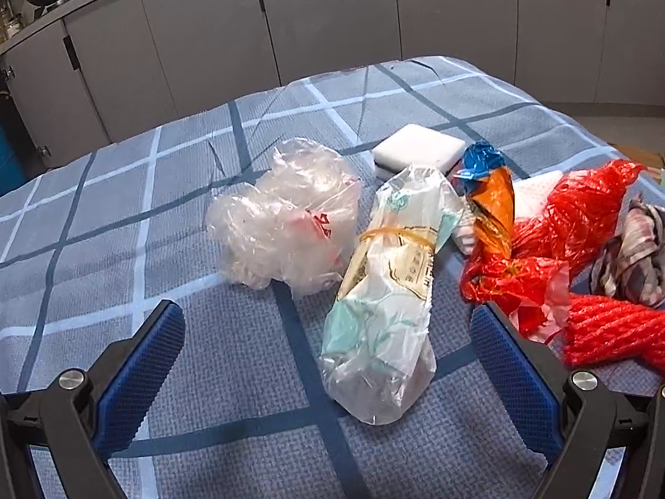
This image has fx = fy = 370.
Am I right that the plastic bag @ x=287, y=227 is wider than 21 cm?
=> no
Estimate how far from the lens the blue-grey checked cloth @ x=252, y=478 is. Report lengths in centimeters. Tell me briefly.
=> From the lens, the blue-grey checked cloth @ x=252, y=478 is about 13.1 cm away.
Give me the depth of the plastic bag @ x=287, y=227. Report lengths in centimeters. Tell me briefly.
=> The plastic bag @ x=287, y=227 sits 18.4 cm from the camera.
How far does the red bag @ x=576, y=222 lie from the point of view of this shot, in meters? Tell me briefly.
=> The depth of the red bag @ x=576, y=222 is 0.183 m.
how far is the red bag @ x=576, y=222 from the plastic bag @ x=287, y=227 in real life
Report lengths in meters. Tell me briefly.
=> The 3D distance between the plastic bag @ x=287, y=227 and the red bag @ x=576, y=222 comes to 0.171 m.
